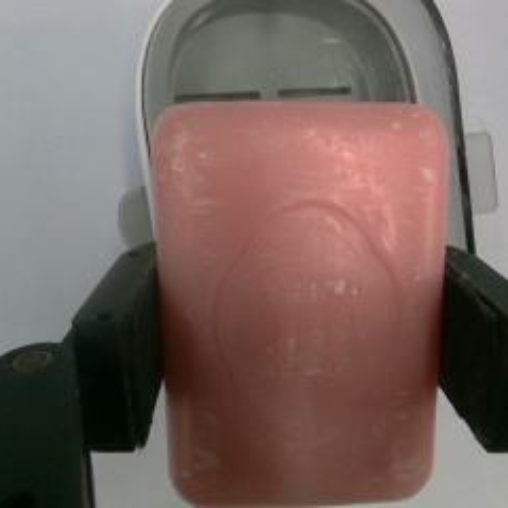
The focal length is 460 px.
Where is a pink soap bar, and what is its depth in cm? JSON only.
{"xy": [299, 185], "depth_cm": 7.8}
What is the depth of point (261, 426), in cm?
8.4
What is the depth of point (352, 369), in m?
0.083
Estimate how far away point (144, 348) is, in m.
0.078
